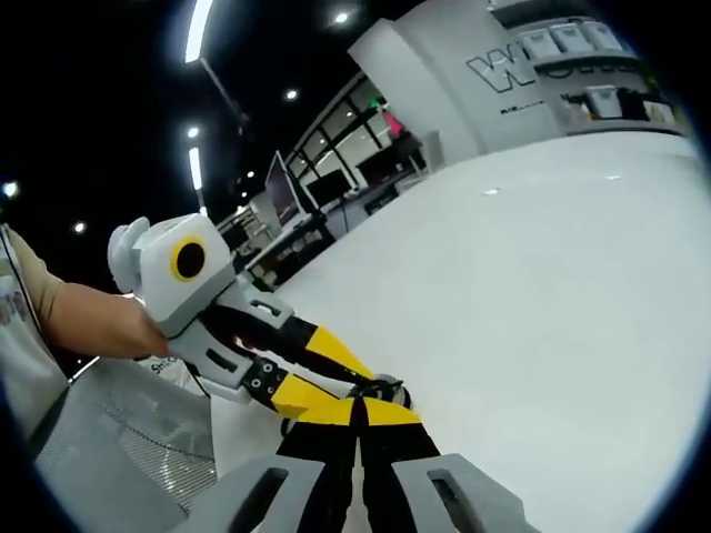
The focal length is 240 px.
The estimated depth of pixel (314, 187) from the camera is 246.3 centimetres.
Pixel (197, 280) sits 12.0 centimetres from the camera.
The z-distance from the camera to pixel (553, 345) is 10.2 centimetres.
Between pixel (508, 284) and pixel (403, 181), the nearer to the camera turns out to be pixel (508, 284).
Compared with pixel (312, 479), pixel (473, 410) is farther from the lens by 6.1 centimetres.
